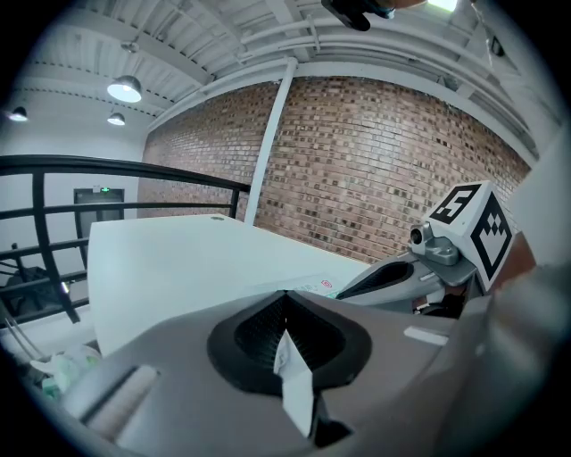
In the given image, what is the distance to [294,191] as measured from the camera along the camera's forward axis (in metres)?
1.228

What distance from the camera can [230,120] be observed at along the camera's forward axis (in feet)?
4.683

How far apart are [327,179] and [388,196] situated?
53.0 cm

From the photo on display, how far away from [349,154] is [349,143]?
0.111 metres

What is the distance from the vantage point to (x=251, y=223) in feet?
4.154

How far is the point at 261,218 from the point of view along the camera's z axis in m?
1.388

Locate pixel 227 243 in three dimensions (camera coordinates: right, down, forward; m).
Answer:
(-0.182, 0.053, 0.393)

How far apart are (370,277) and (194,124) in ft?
9.652

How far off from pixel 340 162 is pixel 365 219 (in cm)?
52.3

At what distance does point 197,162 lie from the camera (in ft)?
5.626

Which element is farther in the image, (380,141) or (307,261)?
(380,141)

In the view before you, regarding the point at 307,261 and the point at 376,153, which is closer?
the point at 307,261

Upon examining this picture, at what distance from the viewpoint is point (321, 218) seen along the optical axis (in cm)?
116.4

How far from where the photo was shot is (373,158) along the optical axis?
94.6cm

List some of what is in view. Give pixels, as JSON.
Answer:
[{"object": "pack", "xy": [323, 286]}]

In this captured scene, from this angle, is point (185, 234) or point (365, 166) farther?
point (365, 166)

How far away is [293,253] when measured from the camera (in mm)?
438

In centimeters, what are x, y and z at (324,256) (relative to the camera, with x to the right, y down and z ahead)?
(13.7, 11.1, 47.0)
